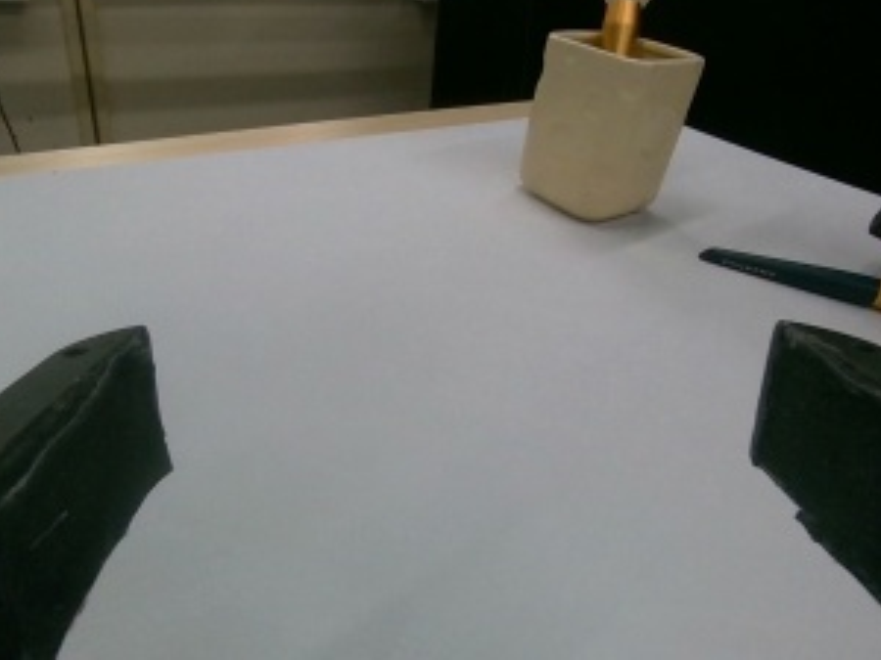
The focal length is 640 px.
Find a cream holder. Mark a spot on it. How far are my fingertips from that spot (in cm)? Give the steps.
Where the fingertips would meet: at (448, 350), depth ≈ 11.4 cm
Cream holder: at (612, 101), depth ≈ 38.9 cm
Forward = object depth − fingertip depth = 38.9 − 11.4 = 27.5 cm
Right of the fingertips ≈ 12.4 cm
Down from the fingertips ≈ -13.5 cm
Straight-line distance = √(forward² + right² + down²) = √(27.5² + 12.4² + (-13.5)²) = 33.0 cm
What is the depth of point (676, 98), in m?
0.404
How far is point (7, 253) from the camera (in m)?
0.325
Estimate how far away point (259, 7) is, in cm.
153.8
